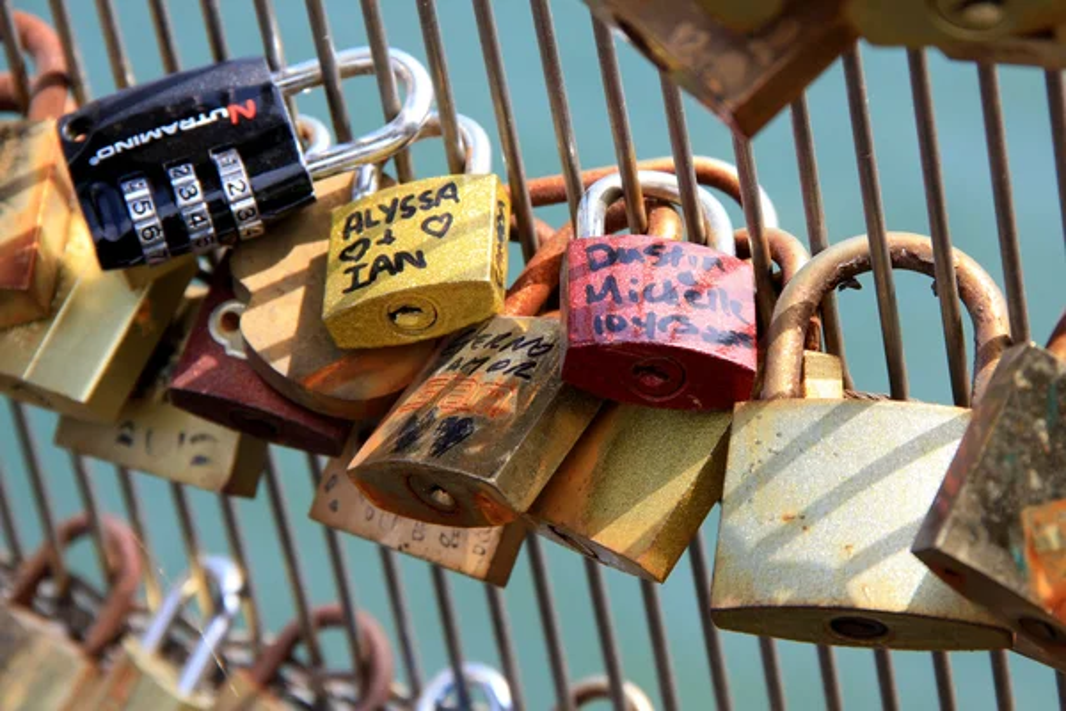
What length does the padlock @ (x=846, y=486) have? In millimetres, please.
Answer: 74mm.
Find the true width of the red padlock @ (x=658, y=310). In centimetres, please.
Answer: 3.9cm.
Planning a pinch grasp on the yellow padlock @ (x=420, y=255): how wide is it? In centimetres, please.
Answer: 3.4cm.
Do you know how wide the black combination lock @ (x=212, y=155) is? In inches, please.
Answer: 1.4in.
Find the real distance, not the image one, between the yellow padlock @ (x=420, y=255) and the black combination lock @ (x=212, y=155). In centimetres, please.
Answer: 5.3cm.
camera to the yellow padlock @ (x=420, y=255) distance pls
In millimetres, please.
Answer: 582mm.
